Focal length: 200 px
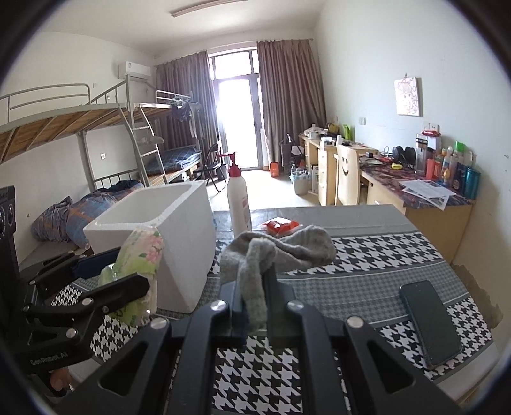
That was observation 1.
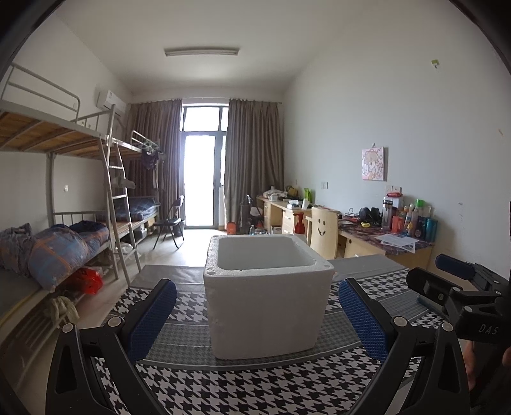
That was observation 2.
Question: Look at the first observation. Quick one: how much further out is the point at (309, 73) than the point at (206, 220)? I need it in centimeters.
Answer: Depth difference is 249.9 centimeters.

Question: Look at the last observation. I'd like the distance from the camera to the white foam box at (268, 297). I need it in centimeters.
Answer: I'd say 23.6 centimeters.

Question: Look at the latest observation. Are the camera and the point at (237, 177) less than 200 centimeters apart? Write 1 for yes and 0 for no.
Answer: 0

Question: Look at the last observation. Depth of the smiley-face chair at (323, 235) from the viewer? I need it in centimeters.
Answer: The camera is 135.4 centimeters from the smiley-face chair at (323, 235).

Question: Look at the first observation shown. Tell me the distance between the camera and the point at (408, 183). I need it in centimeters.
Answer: Looks like 69.9 centimeters.

